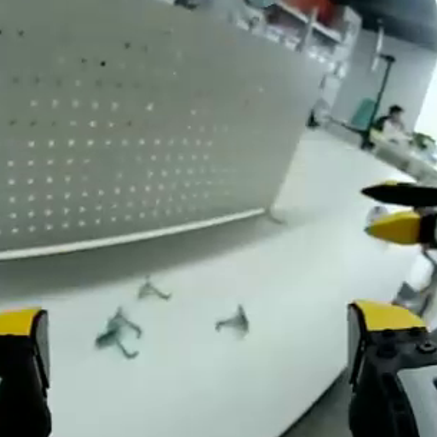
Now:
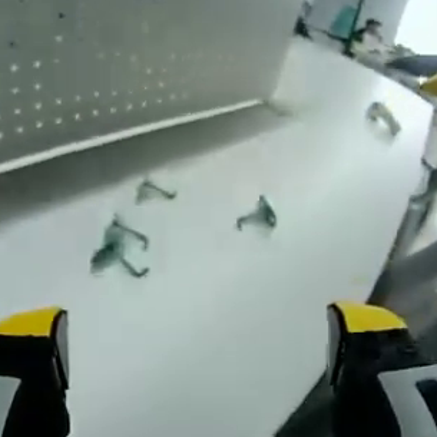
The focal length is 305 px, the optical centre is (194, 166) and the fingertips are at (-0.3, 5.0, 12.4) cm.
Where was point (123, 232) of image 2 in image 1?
[122, 322]
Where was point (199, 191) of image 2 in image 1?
[191, 295]
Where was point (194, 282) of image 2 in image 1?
[171, 369]
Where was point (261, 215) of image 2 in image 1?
[238, 321]
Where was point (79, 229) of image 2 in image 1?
[88, 314]
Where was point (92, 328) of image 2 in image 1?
[85, 395]
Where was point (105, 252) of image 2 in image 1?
[107, 337]
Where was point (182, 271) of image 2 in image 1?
[166, 361]
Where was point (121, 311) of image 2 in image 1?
[111, 386]
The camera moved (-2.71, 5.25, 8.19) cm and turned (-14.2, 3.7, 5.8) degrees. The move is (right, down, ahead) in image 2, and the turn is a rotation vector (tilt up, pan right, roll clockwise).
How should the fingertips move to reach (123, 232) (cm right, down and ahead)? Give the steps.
In image 1: (122, 322)
Lens distortion: too large to triangulate
Estimated depth ≈ 29.4 cm
Right of the camera ≈ -7.1 cm
Down from the camera ≈ 6.5 cm
From the fingertips = (right, down, depth) - fingertips = (-7.1, 6.5, 29.4) - (-0.3, 5.0, 12.4) = (-6.8, 1.5, 17.0) cm
Is that point where the fingertips would close? no
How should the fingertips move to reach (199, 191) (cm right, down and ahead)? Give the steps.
In image 1: (191, 295)
Lens distortion: too large to triangulate
Estimated depth ≈ 37.2 cm
Right of the camera = (x - centre x) × depth / focal length = (199 - 194) × 37.2 / 305 = 0.6 cm
Down from the camera = (y - centre y) × depth / focal length = (191 - 166) × 37.2 / 305 = 3.0 cm
From the fingertips = (right, down, depth) - fingertips = (0.6, 3.0, 37.2) - (-0.3, 5.0, 12.4) = (0.9, -2.0, 24.8) cm
Is that point where the fingertips would close? no
